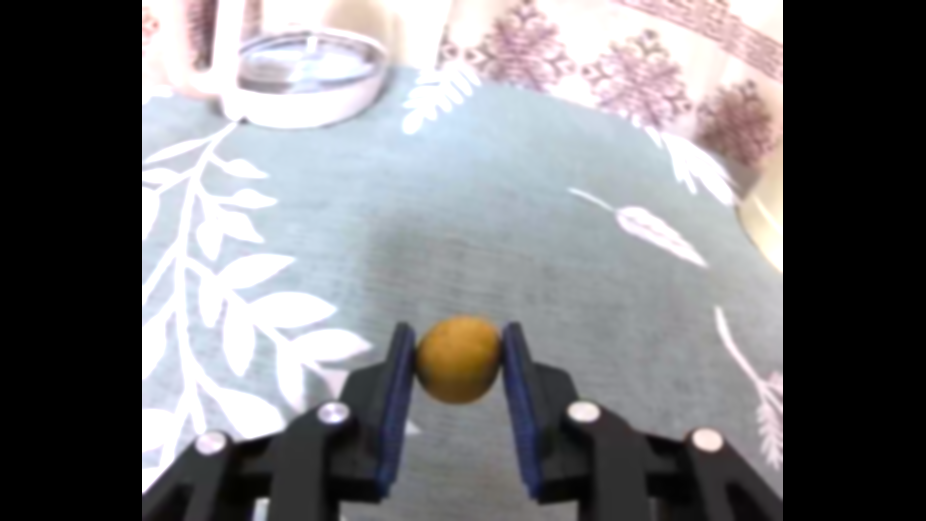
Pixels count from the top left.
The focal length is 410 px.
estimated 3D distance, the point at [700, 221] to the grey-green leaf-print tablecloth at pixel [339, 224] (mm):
285
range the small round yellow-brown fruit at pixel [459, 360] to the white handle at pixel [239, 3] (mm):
270
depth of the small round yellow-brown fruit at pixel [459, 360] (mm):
117
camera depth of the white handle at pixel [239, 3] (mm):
209
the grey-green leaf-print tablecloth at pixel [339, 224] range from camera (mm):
215
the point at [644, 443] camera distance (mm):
74
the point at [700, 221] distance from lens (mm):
305
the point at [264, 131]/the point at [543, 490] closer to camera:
point at [543, 490]
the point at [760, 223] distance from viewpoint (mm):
305
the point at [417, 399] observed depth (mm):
155
